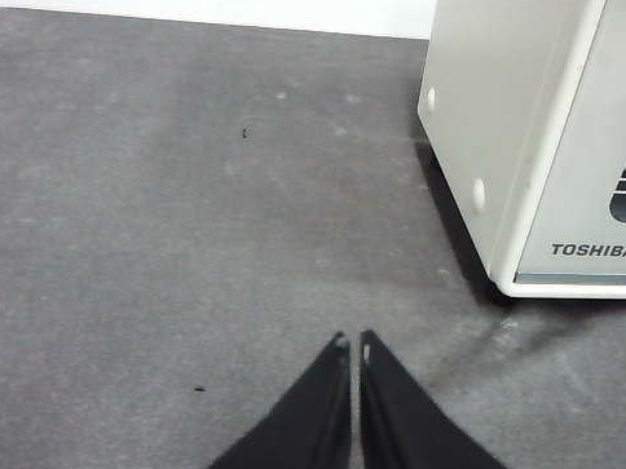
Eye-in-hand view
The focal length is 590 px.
**Tell me the distance between the surface at (383, 352) and the surface at (554, 200). Answer in centimeters. No need to be exact.**
18 cm.

**Which is closer: the surface at (128, 429), the surface at (383, 352)?**
The surface at (383, 352).

**What distance separates the surface at (545, 62) from the camera (centimeters)? No need to be exact.**
23 cm.

**How far does the camera sit from the surface at (225, 253) (centimeters)? No need to be exact.**
34 cm.

**Please report the distance between the lens and the surface at (599, 385). Answer in centimeters. No need to be exact.**
27 cm.

**How far away does the surface at (554, 200) sit from the point where this was shot (centimeters)? No need to be exact.**
25 cm.

**What's the distance to the surface at (511, 246) from the camera position (centimeters)? No need to be exact.**
27 cm.

